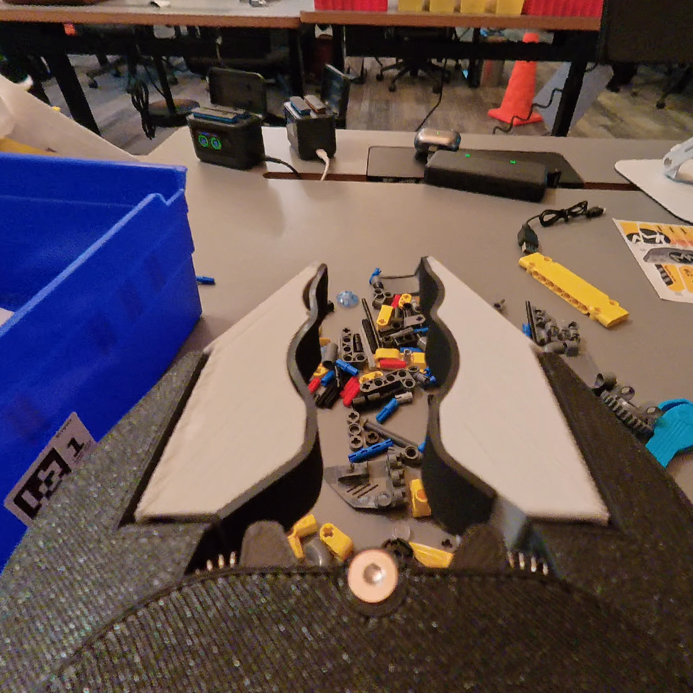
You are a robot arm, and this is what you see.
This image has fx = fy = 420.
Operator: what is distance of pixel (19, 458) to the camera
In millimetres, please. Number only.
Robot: 169
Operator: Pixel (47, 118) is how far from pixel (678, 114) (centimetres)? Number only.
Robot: 414.8
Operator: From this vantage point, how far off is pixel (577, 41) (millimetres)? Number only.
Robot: 1353
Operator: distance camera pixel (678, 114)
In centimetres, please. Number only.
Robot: 290.4
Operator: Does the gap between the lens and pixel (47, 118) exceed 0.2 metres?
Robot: Yes.
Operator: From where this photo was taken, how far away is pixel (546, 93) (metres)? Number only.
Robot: 2.024
